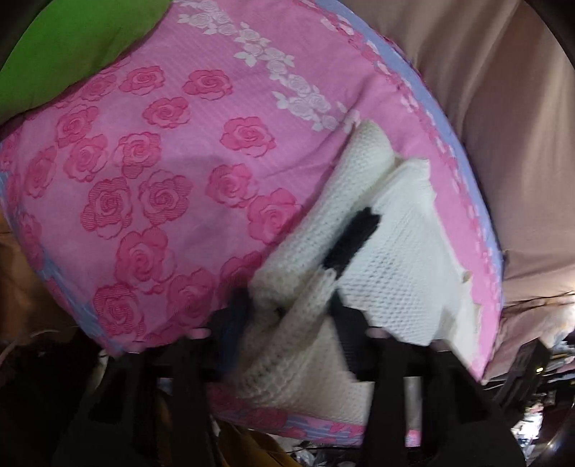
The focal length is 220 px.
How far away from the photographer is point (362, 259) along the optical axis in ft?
0.443

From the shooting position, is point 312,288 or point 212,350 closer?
point 212,350

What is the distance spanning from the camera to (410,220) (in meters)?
0.174

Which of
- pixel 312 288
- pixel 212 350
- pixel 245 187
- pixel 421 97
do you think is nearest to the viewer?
pixel 212 350

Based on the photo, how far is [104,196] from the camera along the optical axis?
91mm

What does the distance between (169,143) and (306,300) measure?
0.393ft

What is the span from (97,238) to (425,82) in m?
0.790

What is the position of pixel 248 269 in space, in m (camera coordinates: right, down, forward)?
(-0.023, 0.021, 0.128)

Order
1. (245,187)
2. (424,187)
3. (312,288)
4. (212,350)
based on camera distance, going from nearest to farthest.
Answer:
(212,350) < (312,288) < (245,187) < (424,187)

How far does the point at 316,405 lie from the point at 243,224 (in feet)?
0.386

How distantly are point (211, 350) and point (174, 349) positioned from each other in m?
0.014

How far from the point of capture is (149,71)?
10.8 cm

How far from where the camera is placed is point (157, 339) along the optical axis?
95mm

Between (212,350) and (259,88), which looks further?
(259,88)

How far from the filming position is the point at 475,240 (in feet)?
1.350

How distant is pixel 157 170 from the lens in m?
0.109

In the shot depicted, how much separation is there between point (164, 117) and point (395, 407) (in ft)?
0.581

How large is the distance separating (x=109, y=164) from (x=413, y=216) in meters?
0.235

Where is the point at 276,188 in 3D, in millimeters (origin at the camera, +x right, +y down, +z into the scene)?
(-7, -30, 146)

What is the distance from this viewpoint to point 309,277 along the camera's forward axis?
113 mm

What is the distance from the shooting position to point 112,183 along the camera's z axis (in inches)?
3.69

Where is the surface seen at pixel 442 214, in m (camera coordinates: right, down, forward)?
(0.249, -0.031, 0.293)
